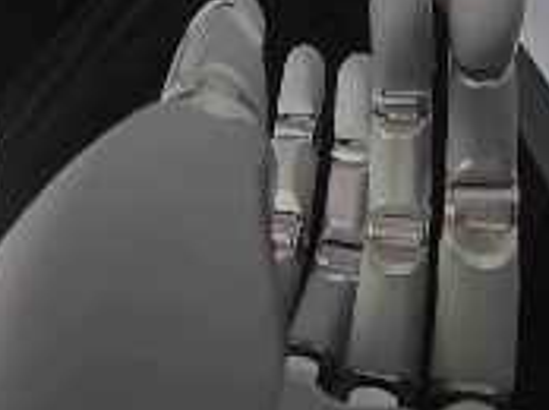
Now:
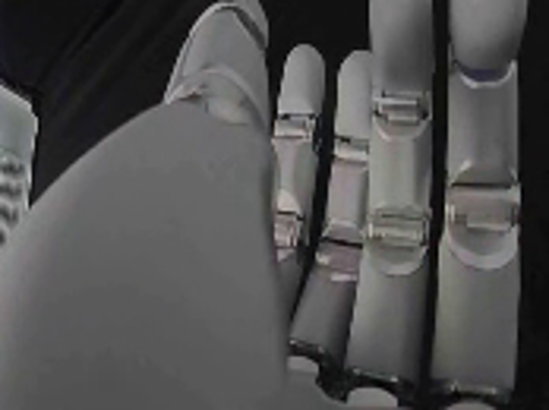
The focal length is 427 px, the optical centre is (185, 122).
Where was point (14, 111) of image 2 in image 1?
out of view
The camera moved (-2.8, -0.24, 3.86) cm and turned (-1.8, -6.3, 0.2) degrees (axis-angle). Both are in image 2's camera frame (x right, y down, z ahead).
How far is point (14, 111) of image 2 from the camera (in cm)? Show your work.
Same point in image 1: out of view, so can't triangulate
Depth: about 148.8 cm
